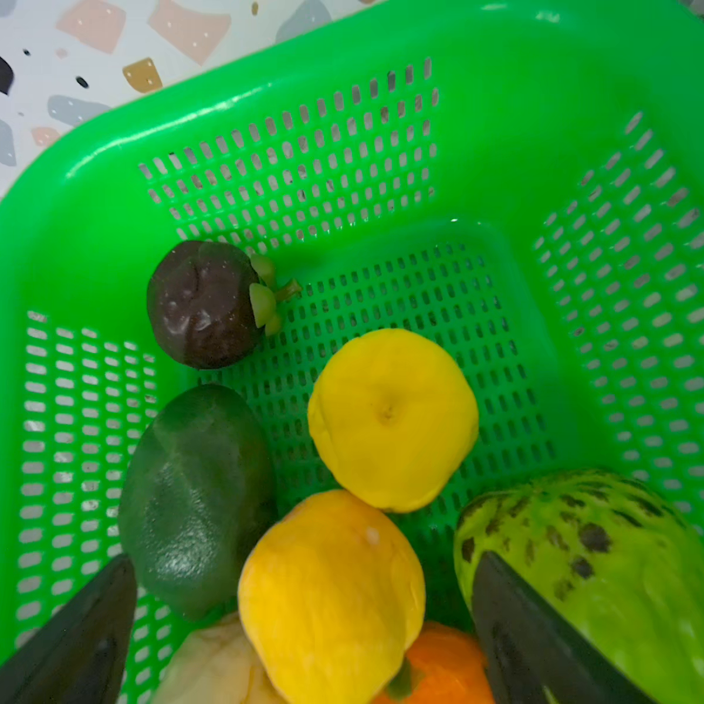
Query: Left or right of the claw is the dark green fruit at column 199, row 499?
Result: left
Query: Estimate the camera's range to the orange fruit at column 439, row 664. In cm, please. Roughly is fine. Leave out the unit.
Result: 13
Query: sideways + vertical offset from gripper axis to the cream-white fruit at column 215, row 664
In cm, please. Roughly is fine. Leave out the unit. Use signs: + is right and up.
Result: [-3, -7]
Query: Distance from the jaw tips to the bumpy light green fruit at column 605, row 567 along the approach axis, in cm? Roughly is fine. Leave out the unit.
Result: 1
Query: In the gripper frame, what is the left/right and up/down move toward the blackish-brown fruit at column 205, row 305, in cm? Roughly is fine. Leave out the unit. Positive means right and up.
Result: [-4, 2]
Query: How far laterally do the gripper fingers have to travel to be aligned with the orange fruit at column 439, row 664, in cm? Roughly is fine. Leave out the unit. Count right as positive.
Result: 5
